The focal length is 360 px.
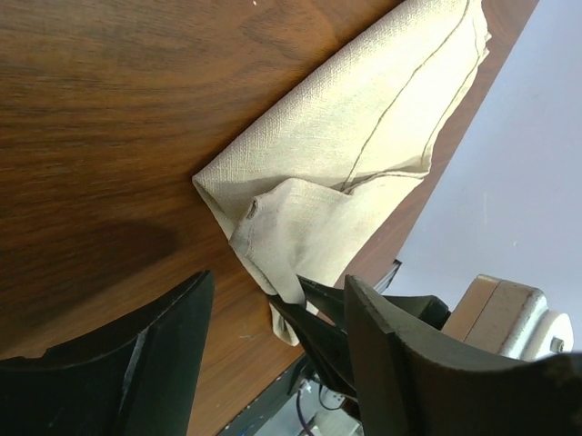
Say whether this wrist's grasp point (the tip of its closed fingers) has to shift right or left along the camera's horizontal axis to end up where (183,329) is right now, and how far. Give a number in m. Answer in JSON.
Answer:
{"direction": "left", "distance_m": 0.027}

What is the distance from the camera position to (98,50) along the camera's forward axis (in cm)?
9.0

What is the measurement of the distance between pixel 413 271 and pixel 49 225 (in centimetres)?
75.9

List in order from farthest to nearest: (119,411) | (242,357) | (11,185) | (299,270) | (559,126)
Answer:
(559,126) → (242,357) → (299,270) → (11,185) → (119,411)

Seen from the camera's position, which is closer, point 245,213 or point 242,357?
point 245,213

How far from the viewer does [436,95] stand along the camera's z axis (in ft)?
1.034

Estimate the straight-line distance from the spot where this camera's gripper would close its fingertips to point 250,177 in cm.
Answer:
4.9

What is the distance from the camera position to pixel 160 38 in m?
0.101

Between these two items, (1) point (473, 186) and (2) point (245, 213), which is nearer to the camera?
(2) point (245, 213)

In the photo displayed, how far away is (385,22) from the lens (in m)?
0.180

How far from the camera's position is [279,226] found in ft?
0.681

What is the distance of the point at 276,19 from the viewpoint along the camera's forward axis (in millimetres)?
132

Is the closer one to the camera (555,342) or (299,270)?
(555,342)

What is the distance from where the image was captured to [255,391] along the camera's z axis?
15.56 inches

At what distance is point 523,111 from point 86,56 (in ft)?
2.216

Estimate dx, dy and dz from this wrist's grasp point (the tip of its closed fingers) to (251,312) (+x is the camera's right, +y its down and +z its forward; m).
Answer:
(-0.026, 0.043, 0.115)

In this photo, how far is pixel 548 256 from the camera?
0.618 m

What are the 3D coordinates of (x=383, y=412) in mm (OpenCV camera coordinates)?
(21, 46, 85)

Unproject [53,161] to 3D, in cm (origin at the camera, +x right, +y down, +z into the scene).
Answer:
(-6.6, -1.6, 9.5)

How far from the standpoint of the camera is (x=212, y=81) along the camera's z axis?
0.123m

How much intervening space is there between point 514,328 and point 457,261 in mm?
650

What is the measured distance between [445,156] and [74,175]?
556 millimetres

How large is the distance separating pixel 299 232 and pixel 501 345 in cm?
14.2

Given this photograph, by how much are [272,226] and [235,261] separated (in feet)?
0.104

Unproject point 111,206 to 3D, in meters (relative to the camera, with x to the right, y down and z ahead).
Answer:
(-0.062, -0.005, 0.117)

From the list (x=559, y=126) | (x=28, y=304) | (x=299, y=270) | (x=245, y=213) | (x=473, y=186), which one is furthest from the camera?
(x=473, y=186)

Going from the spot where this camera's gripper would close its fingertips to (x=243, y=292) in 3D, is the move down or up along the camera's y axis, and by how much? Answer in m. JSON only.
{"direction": "down", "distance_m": 0.023}
